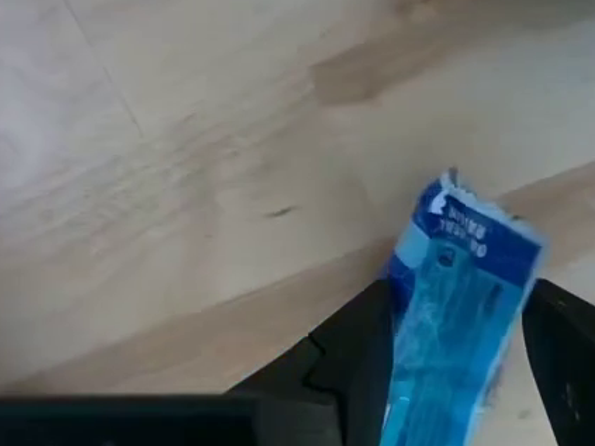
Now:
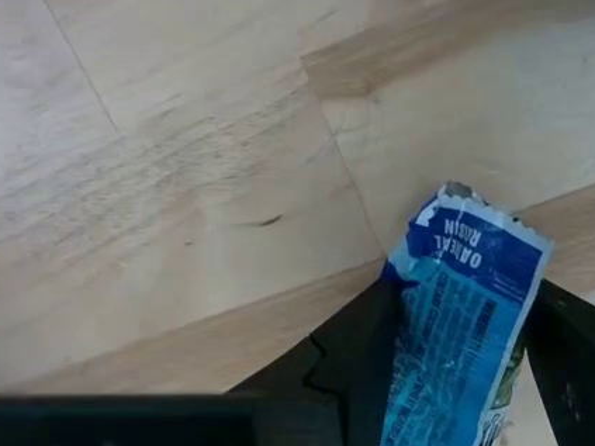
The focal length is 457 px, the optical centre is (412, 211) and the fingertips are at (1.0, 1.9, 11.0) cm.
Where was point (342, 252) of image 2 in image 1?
[348, 236]
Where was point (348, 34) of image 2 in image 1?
[348, 46]
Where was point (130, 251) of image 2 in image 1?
[155, 243]
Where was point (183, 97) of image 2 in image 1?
[202, 104]
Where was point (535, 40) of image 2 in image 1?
[512, 48]
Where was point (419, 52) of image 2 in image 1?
[412, 62]
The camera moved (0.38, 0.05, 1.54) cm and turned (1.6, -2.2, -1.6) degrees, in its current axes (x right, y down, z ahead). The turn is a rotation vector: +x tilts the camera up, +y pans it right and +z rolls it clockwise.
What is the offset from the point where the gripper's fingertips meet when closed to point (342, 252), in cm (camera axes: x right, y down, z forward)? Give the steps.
Same point in image 1: (348, 236)
Lens distortion: small
Corrected for the turn = (348, 236) rotated by (-1.6, 2.2, 1.6) degrees = (365, 247)
Shift in x = 365 − 342 = 23 px
Pixels from centre = 365 − 412 = -47 px
Depth = (focal length × move right − pixels from centre × move ahead) ÷ shift = (457 × 0.38 − (-47) × 1.54) ÷ 23 = (173.66 − (-72.38)) ÷ 23 = 246.04 ÷ 23 = 10.7 cm
Right of the camera = (x − centre x) × depth ÷ focal length = (342 − 412) × 10.7 ÷ 457 = -1.6 cm
Down from the camera = (y − centre y) × depth ÷ focal length = (252 − 211) × 10.7 ÷ 457 = 1.0 cm
From the fingertips = (right, down, depth) − fingertips = (-1.6, 1.0, 10.7) − (1.0, 1.9, 11.0) = (-2.6, -0.9, -0.3) cm
Would the fingertips close on that exact spot? maybe
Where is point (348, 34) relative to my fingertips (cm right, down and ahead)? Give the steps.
Same point in image 1: (348, 46)
Lens distortion: small
Corrected for the turn = (348, 46) rotated by (-1.6, 2.2, 1.6) degrees = (371, 60)
Shift in y = 60 − 34 = 26 px
Pixels from centre = 60 − 211 = -151 px
Depth = (focal length × move down − pixels from centre × move ahead) ÷ shift = (457 × 0.05 − (-151) × 1.54) ÷ 26 = (22.85 − (-232.54)) ÷ 26 = 255.39 ÷ 26 = 9.8 cm
Right of the camera = (x − centre x) × depth ÷ focal length = (348 − 412) × 9.8 ÷ 457 = -1.4 cm
Down from the camera = (y − centre y) × depth ÷ focal length = (34 − 211) × 9.8 ÷ 457 = -3.8 cm
From the fingertips = (right, down, depth) − fingertips = (-1.4, -3.8, 9.8) − (1.0, 1.9, 11.0) = (-2.4, -5.7, -1.2) cm
Would the fingertips close on that exact spot? no
